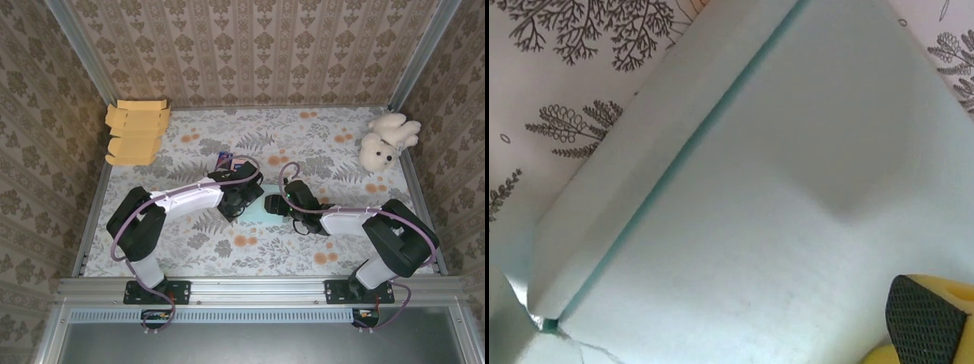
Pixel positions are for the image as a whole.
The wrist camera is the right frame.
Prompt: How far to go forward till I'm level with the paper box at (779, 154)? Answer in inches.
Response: 0.6 inches.

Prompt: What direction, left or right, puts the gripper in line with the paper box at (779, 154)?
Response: Right.

